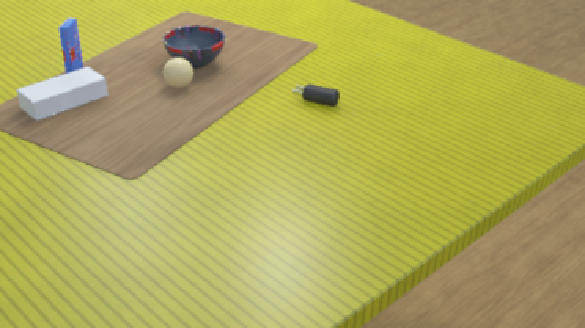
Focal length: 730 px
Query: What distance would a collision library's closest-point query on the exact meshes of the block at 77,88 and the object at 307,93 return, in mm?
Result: 243
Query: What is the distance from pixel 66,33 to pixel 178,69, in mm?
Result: 153
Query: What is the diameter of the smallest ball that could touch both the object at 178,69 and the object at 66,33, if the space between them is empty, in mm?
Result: 122
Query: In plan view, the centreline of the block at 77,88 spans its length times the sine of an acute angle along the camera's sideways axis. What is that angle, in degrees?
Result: 46
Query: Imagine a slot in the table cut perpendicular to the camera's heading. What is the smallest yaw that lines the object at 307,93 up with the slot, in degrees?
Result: 23
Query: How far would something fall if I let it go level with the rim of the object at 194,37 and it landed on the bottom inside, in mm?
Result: 35
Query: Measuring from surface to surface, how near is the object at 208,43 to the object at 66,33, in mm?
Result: 111
